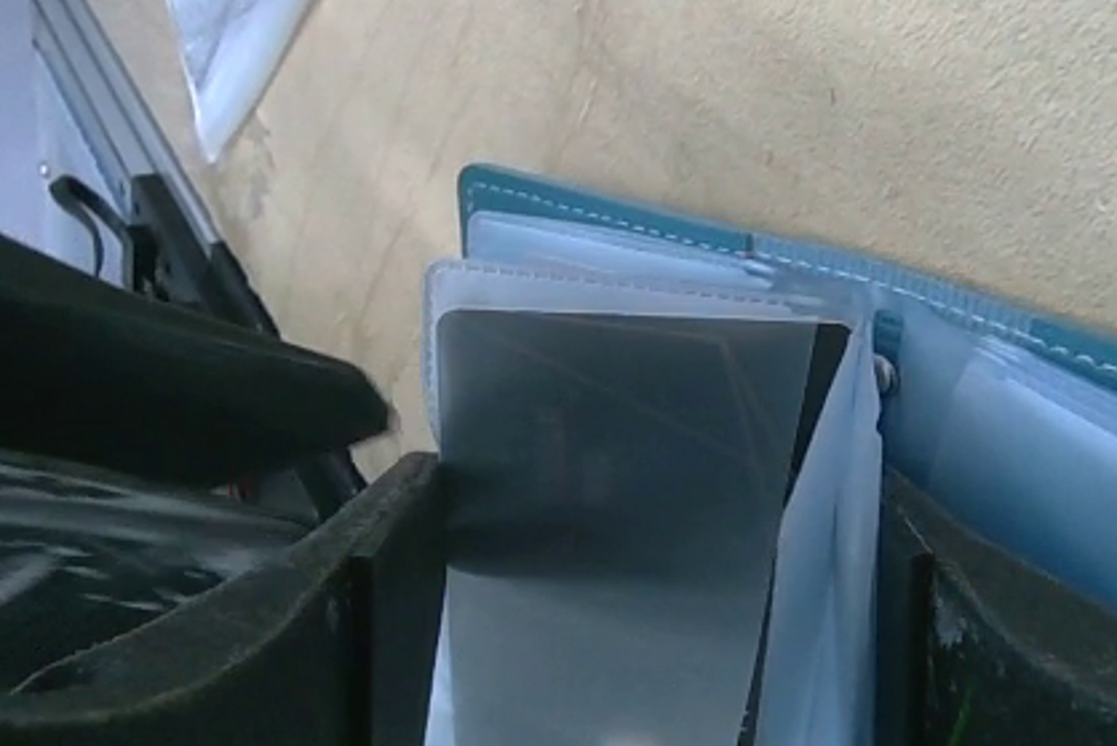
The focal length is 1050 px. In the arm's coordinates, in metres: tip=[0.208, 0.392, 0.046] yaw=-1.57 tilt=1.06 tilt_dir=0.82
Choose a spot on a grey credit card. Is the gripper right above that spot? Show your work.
Grey credit card: pixel (607, 479)
Spot straight below the gripper: (643, 470)
Gap right in the picture ~ 0.006 m, after correcting for the viewing angle (in raw pixels, the point is left of the landing spot)
Gap up in the picture ~ 0.003 m
Picture right, in the arm's axes = (cos(yaw), sin(yaw)) = (cos(-1.57), sin(-1.57)) = (0.001, -1.000)
Picture up, in the arm's axes = (-sin(yaw), cos(yaw)) = (1.000, 0.001)
Move = gap right * picture right + gap up * picture up = 0.006 * (0.001, -1.000) + 0.003 * (1.000, 0.001) = (0.003, -0.006) m
Goal = tip + move = (0.208, 0.392) + (0.003, -0.006) = (0.211, 0.386) m
Distance to move = sqrt(0.003**2 + (-0.006)**2) = 0.007 m
Lined up (within 0.02 m)? 0.007 < 0.02, so yes
